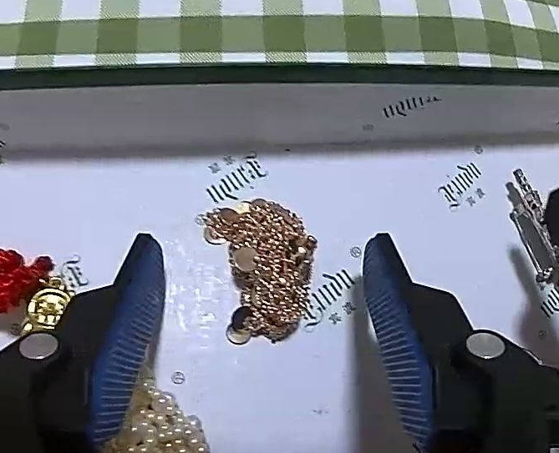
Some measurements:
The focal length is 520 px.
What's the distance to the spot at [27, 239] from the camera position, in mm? Looks like 128mm.
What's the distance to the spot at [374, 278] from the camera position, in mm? Looks like 117mm.
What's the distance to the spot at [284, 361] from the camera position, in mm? Looks like 129mm.
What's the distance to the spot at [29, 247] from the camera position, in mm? Looks like 127mm.
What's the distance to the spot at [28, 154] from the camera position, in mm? Looks like 135mm.
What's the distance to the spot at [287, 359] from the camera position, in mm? Looks like 129mm.
